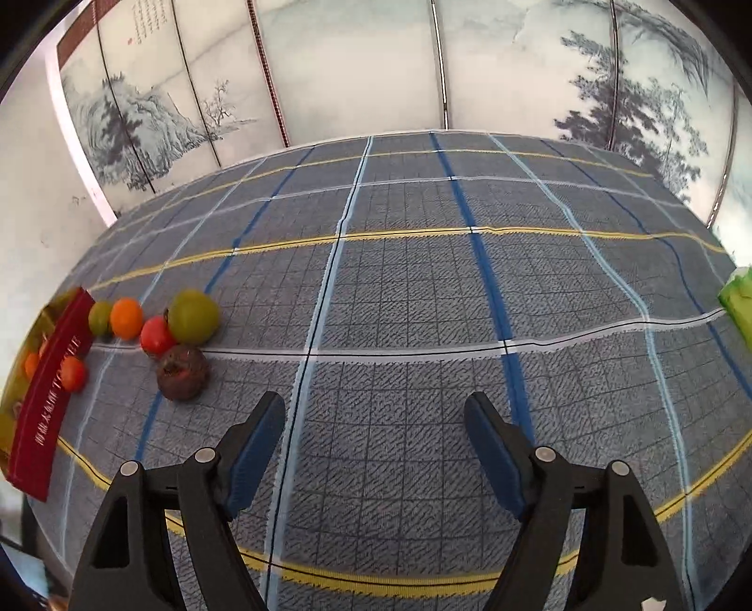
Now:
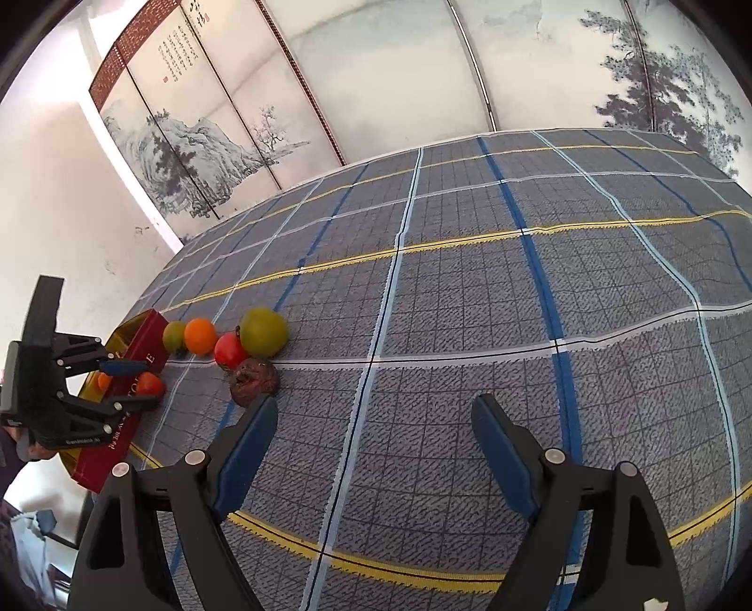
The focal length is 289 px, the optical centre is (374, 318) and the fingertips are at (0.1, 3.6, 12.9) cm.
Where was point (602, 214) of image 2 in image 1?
[553, 221]
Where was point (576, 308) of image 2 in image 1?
[525, 310]
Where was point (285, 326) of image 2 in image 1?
[216, 312]
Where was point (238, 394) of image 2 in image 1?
[165, 385]
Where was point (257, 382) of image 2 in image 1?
[186, 373]
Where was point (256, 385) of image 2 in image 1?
[185, 376]
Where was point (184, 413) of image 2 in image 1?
[111, 405]
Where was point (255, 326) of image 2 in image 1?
[186, 310]
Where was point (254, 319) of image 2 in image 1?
[185, 303]
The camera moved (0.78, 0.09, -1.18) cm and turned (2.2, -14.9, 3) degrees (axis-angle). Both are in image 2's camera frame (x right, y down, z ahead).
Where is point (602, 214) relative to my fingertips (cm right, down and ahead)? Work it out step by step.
Match in image 1: (553, 221)
Lens distortion: too large to triangulate
Estimated depth ≈ 17.4 cm
Right of the camera ≈ 19.1 cm
Down from the camera ≈ -8.7 cm
Offset = (right, down, depth) - fingertips = (19.1, -8.7, 17.4) - (0.1, 3.6, 12.9) = (19.0, -12.3, 4.5) cm
Is that point where the fingertips would close? no
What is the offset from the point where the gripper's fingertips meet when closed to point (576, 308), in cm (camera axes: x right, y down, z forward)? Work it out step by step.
Match in image 1: (525, 310)
Lens distortion: too large to triangulate
Estimated depth ≈ 13.4 cm
Right of the camera ≈ 11.4 cm
Down from the camera ≈ -0.6 cm
Offset = (right, down, depth) - fingertips = (11.4, -0.6, 13.4) - (0.1, 3.6, 12.9) = (11.3, -4.2, 0.5) cm
Is that point where the fingertips would close? no
